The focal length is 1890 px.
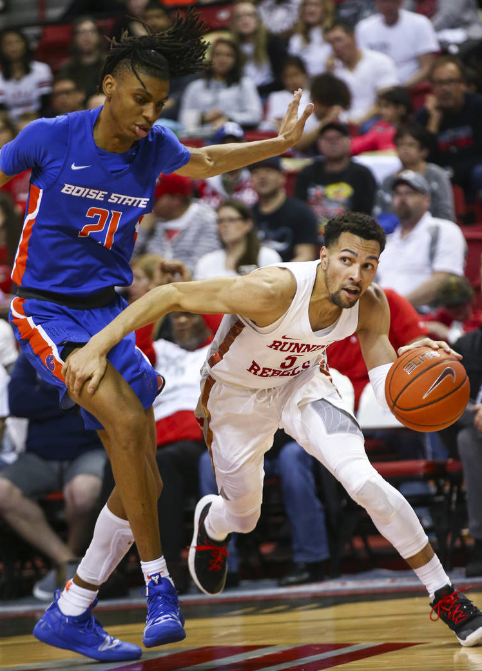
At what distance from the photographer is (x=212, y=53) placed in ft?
62.4

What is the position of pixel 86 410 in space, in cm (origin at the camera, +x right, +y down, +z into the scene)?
(-58, 28, 712)

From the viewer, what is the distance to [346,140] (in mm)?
15634

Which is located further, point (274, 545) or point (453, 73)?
point (453, 73)

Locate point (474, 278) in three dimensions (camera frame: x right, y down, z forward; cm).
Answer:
(192, -47, 1555)

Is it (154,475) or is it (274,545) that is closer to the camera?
(154,475)

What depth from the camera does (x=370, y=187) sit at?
15.5m

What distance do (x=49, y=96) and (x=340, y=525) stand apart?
1121cm

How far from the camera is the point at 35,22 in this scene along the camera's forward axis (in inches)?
968

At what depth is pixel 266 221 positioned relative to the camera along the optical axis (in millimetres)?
15141

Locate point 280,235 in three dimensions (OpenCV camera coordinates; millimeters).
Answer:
(312, -789, 14922)

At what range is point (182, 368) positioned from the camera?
39.5 ft

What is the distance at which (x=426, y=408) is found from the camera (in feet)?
22.9

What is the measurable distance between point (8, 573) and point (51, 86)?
10.5 metres

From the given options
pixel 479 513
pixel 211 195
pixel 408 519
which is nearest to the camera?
pixel 408 519

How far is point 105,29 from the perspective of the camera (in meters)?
22.6

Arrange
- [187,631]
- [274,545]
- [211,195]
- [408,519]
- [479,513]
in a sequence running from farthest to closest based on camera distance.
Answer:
1. [211,195]
2. [274,545]
3. [479,513]
4. [187,631]
5. [408,519]

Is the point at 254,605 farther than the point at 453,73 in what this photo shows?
No

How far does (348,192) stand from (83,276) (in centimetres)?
846

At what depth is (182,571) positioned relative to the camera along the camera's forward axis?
10.8m

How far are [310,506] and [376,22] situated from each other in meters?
10.1

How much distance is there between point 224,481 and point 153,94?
1.88 meters

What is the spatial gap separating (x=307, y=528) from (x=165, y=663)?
3713 mm
